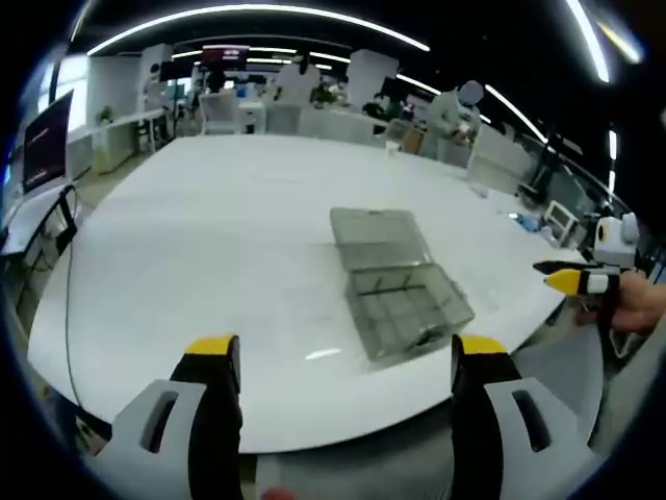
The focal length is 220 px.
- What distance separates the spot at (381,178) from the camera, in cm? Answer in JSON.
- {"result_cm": 76.4}
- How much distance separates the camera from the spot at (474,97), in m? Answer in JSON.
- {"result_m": 1.238}
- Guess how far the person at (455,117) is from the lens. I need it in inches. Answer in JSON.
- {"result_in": 53.4}
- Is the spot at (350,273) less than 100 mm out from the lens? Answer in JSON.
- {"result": false}
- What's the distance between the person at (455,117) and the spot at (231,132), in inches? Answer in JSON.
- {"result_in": 78.4}
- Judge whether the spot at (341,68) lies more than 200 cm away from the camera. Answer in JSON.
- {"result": true}
